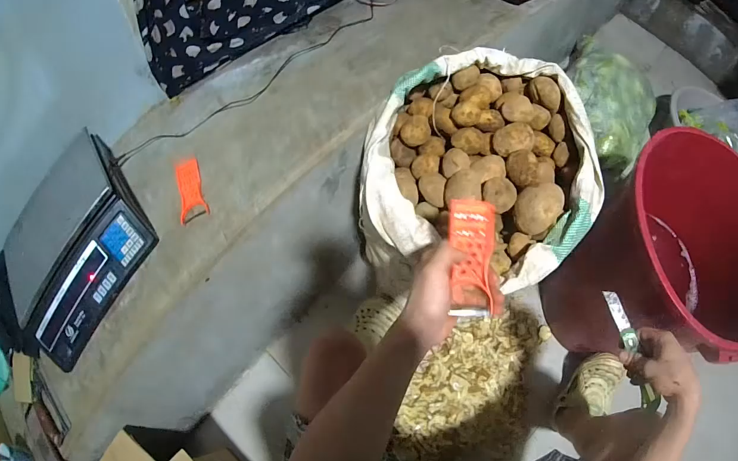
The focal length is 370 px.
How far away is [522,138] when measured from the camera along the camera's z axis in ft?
1.71

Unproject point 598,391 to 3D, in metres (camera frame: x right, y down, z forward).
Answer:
(0.524, 0.402, 0.686)

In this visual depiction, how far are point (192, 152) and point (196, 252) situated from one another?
0.20 m

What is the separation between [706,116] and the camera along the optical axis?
902 mm

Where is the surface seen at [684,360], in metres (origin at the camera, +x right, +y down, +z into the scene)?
(0.360, 0.166, 0.291)

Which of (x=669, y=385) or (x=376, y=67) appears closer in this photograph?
(x=669, y=385)

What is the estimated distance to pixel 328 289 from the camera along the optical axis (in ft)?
3.13

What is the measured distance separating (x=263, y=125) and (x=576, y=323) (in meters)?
0.85

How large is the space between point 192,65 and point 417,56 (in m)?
0.50

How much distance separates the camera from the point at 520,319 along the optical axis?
2.921ft

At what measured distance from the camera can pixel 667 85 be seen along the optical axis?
1162 millimetres

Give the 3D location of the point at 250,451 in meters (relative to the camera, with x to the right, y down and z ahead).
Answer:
(-0.346, 0.569, 0.803)

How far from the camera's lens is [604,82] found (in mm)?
897

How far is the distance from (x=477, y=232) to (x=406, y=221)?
0.12 metres

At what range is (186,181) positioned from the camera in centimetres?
60.5

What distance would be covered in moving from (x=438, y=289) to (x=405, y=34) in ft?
2.01

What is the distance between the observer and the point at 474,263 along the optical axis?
388mm

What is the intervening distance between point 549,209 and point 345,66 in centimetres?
48.2

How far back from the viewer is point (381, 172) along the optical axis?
48.0 cm
